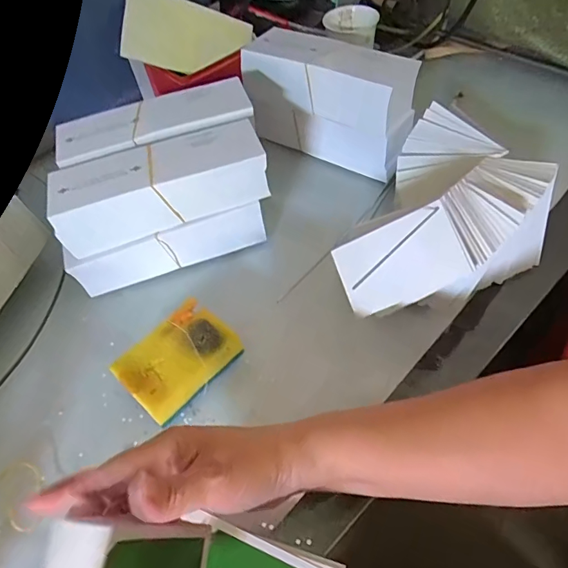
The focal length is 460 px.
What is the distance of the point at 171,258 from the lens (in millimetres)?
485

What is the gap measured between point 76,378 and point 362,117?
0.401 metres

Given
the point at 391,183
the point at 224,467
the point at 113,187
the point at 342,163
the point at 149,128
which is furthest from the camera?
the point at 342,163

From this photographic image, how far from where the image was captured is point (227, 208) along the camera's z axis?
18.23 inches

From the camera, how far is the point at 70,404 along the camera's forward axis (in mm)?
420

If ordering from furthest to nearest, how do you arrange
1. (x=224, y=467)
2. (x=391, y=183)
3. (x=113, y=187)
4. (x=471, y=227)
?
(x=391, y=183) > (x=113, y=187) > (x=471, y=227) > (x=224, y=467)

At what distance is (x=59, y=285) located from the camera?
485 millimetres

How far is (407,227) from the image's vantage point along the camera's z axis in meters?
0.378

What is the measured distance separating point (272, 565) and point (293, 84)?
0.479m

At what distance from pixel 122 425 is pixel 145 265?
164 millimetres

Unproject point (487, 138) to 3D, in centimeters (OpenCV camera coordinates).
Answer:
(21.2, -15.2, 47.7)

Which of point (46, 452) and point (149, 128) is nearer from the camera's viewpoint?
point (46, 452)

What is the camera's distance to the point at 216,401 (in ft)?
1.362

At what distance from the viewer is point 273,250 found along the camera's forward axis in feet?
1.704

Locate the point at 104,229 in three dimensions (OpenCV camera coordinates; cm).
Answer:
(-16.8, -5.1, 42.8)

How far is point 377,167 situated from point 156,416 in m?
0.367

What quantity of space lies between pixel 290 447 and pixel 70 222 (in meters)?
0.281

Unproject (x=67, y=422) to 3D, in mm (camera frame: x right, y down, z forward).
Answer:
(-194, 124, 409)

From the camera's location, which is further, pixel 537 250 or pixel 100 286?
pixel 100 286

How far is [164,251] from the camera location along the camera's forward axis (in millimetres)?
472

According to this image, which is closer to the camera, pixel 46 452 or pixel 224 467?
pixel 224 467

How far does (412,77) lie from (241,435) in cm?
42.7

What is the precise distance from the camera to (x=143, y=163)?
0.426 meters
